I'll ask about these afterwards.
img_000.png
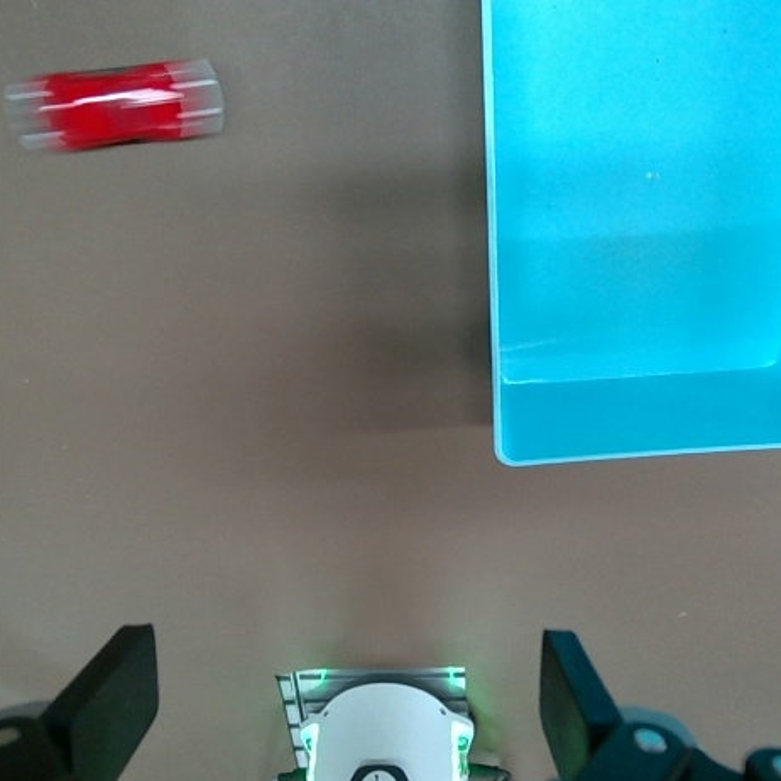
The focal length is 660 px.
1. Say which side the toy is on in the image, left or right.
left
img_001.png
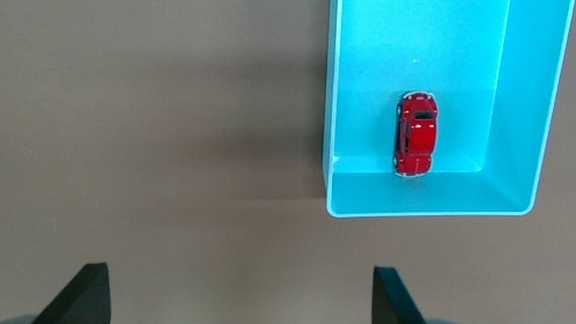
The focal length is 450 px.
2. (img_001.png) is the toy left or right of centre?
right
